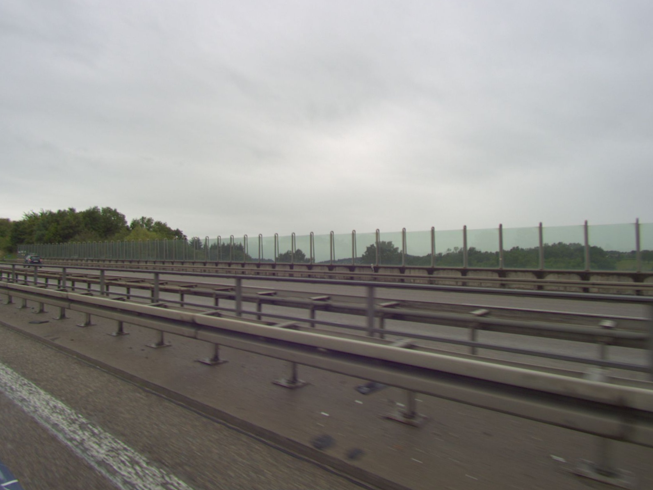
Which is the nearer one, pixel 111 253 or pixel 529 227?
pixel 529 227

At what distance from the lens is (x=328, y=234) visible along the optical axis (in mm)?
30770

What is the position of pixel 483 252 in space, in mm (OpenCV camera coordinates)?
(9021, 419, 24226)

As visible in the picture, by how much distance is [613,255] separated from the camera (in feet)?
67.4

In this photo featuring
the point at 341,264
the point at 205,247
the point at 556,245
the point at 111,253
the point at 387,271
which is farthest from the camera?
the point at 111,253

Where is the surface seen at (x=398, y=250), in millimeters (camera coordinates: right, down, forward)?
(4718, 324, 27520)

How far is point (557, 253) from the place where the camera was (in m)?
22.0

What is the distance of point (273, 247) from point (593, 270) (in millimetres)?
22259

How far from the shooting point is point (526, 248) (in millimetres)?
22838

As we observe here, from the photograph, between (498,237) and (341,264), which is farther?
(341,264)

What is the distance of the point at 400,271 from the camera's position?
89.1ft

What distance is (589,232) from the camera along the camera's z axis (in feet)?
69.3

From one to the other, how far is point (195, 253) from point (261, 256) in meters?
9.84

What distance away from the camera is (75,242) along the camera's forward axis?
3006 inches

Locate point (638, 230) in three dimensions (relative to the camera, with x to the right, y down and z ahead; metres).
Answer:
(14.47, -0.67, 19.98)

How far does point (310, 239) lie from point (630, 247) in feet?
64.4

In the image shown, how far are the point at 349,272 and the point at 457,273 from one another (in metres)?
7.78

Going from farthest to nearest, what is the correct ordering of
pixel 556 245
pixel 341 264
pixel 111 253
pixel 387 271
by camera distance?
1. pixel 111 253
2. pixel 341 264
3. pixel 387 271
4. pixel 556 245

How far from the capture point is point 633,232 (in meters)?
20.1

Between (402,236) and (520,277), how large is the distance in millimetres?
7373

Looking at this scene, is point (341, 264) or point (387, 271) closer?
point (387, 271)

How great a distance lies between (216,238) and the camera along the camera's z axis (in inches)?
1556

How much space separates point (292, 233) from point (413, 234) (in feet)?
35.0
